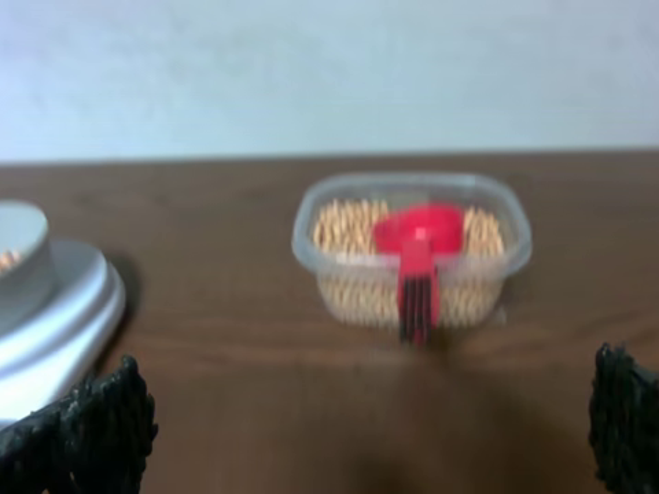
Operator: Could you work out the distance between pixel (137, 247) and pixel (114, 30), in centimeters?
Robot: 26.4 cm.
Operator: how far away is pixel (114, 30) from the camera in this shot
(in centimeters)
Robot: 51.5 cm.
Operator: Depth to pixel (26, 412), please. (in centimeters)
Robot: 26.6 cm.
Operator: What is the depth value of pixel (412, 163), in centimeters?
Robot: 54.2 cm.
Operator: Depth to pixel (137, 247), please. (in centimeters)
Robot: 43.6 cm.
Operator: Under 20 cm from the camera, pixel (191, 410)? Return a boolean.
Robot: False
